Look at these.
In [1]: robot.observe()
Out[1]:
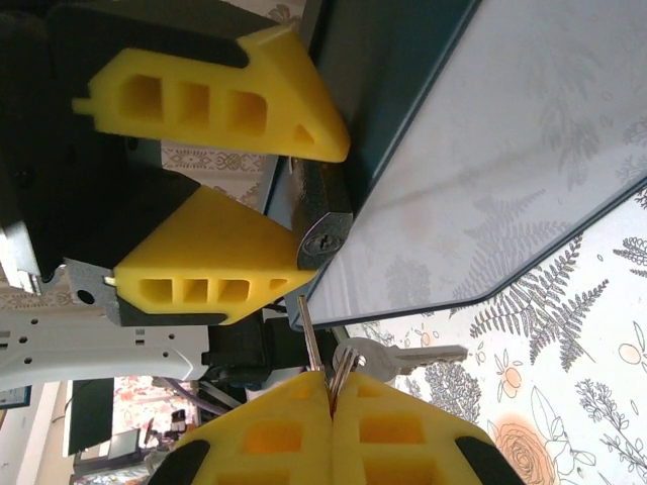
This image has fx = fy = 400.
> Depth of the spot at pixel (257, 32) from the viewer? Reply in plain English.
Along the camera's viewing axis, the spot at pixel (257, 32) is 87mm out.
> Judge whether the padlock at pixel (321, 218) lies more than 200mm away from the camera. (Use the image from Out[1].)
No.
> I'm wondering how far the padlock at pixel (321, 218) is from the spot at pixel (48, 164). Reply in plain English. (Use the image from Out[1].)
The 3D distance between the spot at pixel (48, 164) and the padlock at pixel (321, 218) comes to 75mm.
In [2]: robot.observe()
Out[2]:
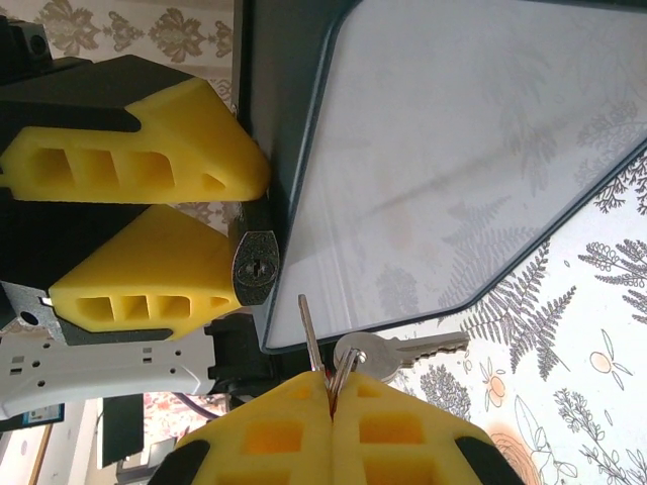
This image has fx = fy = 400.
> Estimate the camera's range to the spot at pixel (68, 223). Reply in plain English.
The spot at pixel (68, 223) is at a depth of 144mm.
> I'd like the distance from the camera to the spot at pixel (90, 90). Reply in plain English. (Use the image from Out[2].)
Relative to the camera, the spot at pixel (90, 90) sits at a depth of 94mm.
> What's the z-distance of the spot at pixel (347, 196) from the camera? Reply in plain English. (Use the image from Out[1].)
From the lens, the spot at pixel (347, 196) is about 114mm away.
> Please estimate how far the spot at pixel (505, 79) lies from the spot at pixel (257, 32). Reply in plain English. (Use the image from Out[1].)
The segment joining the spot at pixel (505, 79) and the spot at pixel (257, 32) has a length of 57mm.
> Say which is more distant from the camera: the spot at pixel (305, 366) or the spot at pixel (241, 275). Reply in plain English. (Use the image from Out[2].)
Of the spot at pixel (305, 366) and the spot at pixel (241, 275), the camera is farther from the spot at pixel (305, 366).
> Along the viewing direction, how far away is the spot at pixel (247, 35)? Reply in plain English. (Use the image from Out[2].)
In camera coordinates, the spot at pixel (247, 35) has a depth of 121mm.
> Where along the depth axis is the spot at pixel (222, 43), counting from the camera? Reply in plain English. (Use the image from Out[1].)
Seen from the camera, the spot at pixel (222, 43) lies at a depth of 83mm.
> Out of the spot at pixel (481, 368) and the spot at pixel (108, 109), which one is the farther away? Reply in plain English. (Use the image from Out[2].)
Of the spot at pixel (481, 368) and the spot at pixel (108, 109), the more distant from the viewpoint is the spot at pixel (481, 368).
